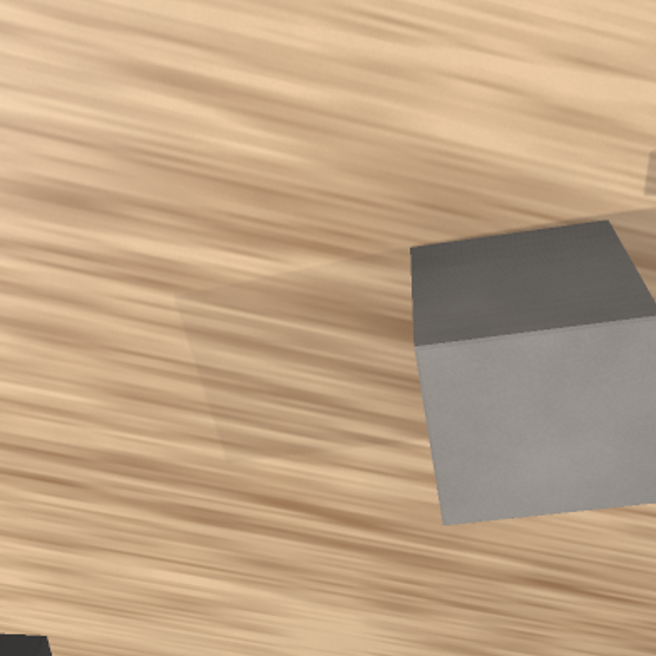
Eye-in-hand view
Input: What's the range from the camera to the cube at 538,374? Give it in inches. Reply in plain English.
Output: Approximately 8.2 in.
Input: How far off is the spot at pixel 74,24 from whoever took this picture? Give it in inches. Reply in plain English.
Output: 9.2 in from the camera.
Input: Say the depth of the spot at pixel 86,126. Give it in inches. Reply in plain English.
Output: I'd say 9.7 in.
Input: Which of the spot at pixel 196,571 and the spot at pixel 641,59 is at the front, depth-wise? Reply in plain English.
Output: I'd say the spot at pixel 641,59.
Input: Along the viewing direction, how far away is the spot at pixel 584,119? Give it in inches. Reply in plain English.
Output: The spot at pixel 584,119 sits about 9.2 in away.
